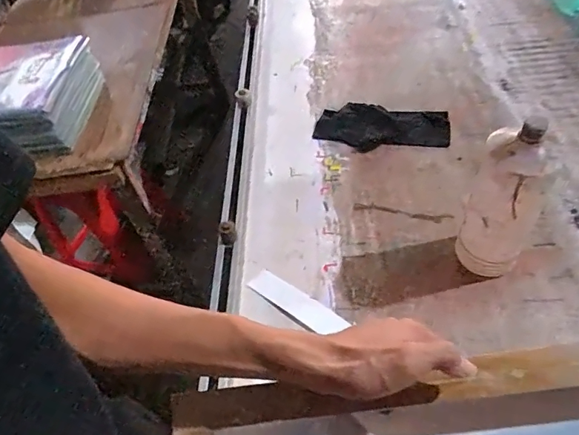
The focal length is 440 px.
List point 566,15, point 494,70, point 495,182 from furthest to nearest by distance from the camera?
point 566,15
point 494,70
point 495,182

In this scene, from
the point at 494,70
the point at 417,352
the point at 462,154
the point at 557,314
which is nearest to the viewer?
the point at 417,352

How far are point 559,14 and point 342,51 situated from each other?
614mm

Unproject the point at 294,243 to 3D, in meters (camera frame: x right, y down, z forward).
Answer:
(0.008, 0.042, 0.707)

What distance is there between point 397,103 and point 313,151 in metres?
0.260

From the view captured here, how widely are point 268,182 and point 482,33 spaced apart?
0.699 meters

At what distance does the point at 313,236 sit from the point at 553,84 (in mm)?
623

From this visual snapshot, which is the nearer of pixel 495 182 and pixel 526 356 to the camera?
pixel 526 356

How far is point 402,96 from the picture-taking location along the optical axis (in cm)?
96.3

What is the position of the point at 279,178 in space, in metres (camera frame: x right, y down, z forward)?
(-0.018, -0.071, 0.814)

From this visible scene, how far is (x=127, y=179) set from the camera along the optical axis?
1.068m

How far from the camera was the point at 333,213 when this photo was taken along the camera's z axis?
740 mm

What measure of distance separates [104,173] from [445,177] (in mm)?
735

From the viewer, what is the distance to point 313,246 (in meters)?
0.696

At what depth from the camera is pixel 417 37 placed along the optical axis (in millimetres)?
1121

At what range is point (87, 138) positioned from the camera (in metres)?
1.035

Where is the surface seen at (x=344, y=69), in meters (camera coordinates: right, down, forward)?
(0.128, -0.345, 1.035)

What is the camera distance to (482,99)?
927 mm

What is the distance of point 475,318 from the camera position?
1.965ft

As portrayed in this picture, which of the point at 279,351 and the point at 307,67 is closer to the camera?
the point at 279,351

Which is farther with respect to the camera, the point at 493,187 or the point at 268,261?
the point at 268,261

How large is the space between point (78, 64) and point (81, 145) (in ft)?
0.729

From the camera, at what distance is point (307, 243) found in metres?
0.703
